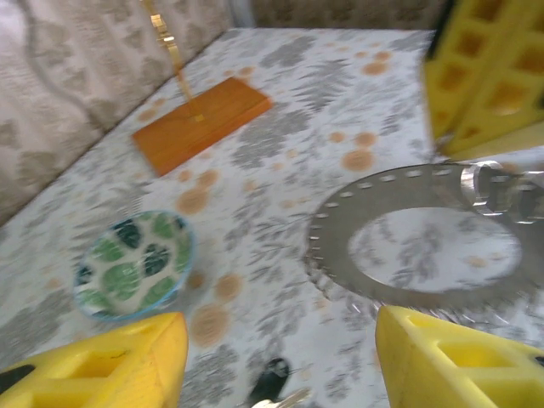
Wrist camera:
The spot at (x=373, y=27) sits 68 centimetres from the camera.
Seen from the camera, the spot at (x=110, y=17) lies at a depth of 57 centimetres.
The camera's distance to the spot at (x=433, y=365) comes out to 6 centimetres.
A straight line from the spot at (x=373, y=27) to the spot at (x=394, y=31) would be 9 centimetres long.
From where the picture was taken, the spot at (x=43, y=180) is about 54 centimetres away.
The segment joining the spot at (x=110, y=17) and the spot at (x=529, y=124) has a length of 66 centimetres.
